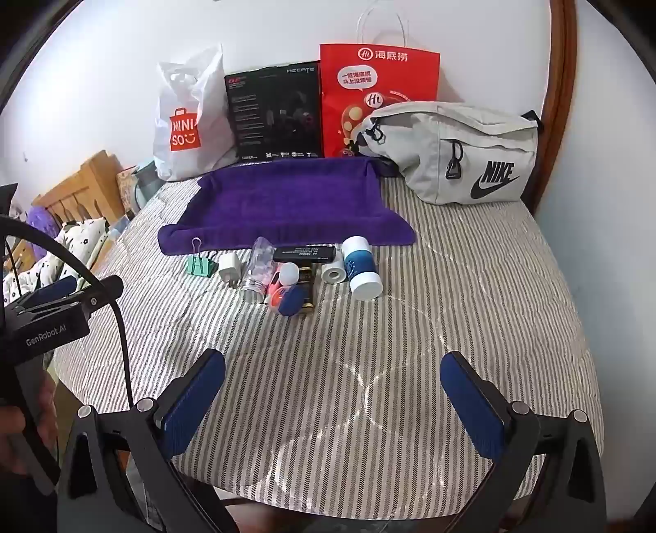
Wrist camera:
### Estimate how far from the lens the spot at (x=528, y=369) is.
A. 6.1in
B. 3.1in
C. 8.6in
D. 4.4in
C. 8.6in

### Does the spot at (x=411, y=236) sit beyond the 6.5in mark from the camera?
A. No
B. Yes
B. Yes

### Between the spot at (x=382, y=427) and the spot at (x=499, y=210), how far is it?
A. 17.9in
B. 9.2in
A. 17.9in

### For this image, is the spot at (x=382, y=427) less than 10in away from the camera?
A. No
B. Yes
B. Yes

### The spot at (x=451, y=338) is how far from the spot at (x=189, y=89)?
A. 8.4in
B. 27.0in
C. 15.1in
B. 27.0in

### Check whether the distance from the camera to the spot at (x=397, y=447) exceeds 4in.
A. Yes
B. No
A. Yes

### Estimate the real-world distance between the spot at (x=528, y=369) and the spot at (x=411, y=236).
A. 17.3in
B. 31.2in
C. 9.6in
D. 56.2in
C. 9.6in

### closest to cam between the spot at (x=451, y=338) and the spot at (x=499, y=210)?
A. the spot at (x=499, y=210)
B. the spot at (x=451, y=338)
B. the spot at (x=451, y=338)

